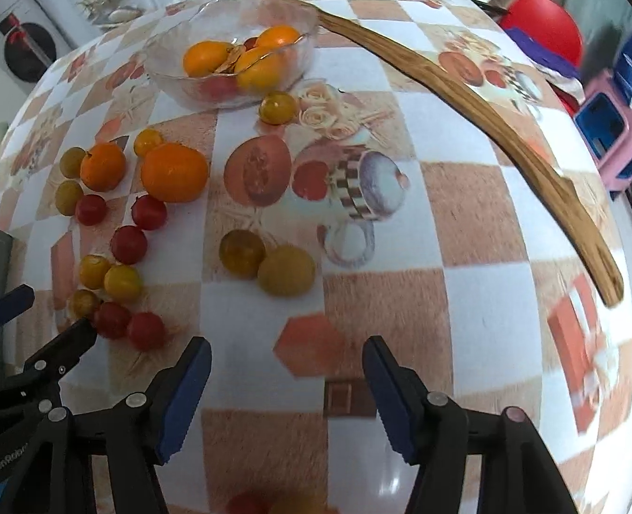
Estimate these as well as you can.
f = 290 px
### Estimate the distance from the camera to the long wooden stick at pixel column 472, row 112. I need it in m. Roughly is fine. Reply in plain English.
In this image, the depth of the long wooden stick at pixel column 472, row 112 is roughly 0.16 m.

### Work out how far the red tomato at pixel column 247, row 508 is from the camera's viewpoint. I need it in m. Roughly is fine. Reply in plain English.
Seen from the camera, the red tomato at pixel column 247, row 508 lies at a depth of 0.09 m.

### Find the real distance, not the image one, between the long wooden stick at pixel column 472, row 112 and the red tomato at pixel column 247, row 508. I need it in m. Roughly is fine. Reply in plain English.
The direct distance between the long wooden stick at pixel column 472, row 112 and the red tomato at pixel column 247, row 508 works out to 0.27 m.

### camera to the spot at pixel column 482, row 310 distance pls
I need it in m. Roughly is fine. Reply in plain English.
The distance between the lens and the spot at pixel column 482, row 310 is 0.13 m.

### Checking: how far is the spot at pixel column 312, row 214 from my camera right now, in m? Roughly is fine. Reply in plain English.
The depth of the spot at pixel column 312, row 214 is 0.15 m.

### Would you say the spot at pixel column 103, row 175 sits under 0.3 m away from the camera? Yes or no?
Yes.

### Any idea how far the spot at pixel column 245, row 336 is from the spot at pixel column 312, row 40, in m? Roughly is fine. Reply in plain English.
The actual distance between the spot at pixel column 245, row 336 and the spot at pixel column 312, row 40 is close to 0.18 m.

